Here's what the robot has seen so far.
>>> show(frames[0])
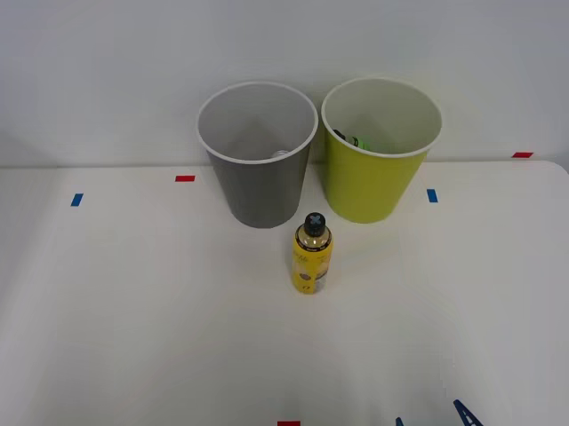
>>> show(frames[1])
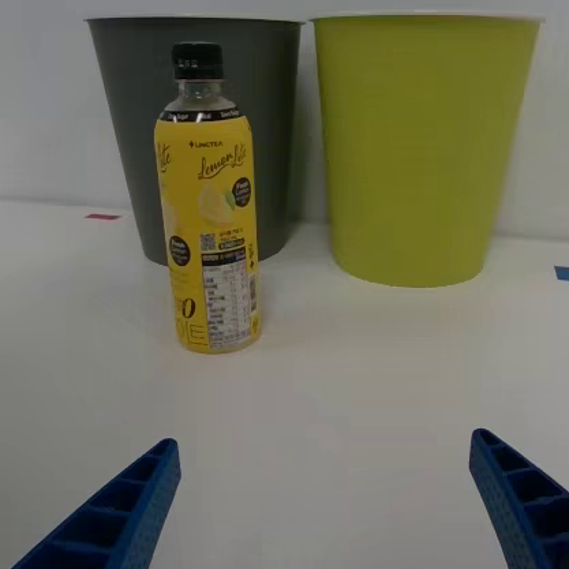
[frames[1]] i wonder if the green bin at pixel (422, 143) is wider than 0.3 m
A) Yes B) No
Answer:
B
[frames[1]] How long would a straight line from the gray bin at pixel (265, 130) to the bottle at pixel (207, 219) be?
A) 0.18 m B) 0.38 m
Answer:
A
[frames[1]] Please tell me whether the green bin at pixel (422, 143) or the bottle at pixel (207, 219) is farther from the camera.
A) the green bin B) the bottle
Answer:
A
